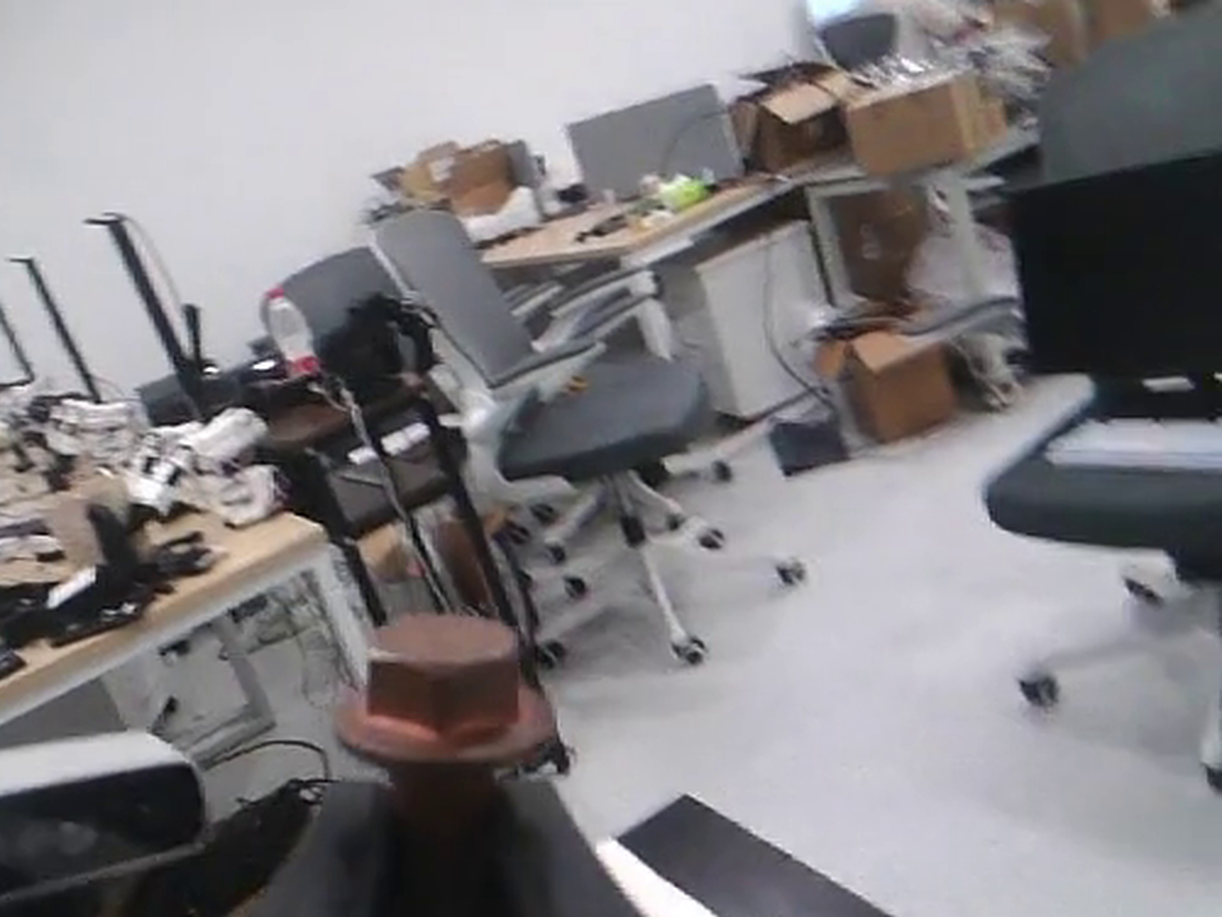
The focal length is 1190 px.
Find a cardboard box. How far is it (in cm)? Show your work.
Pixel: (898, 377)
Edges: (874, 334), (903, 438)
Apparent span = sqrt((903 - 874)^2 + (438 - 334)^2) = 108 px
True span ≈ 30.1 cm
Distance from the camera = focal length * true span / apparent span = 1190 * 30.1 / 108 = 331.7 cm
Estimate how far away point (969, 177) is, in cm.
327.7
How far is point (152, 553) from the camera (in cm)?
201.9
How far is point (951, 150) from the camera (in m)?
3.125
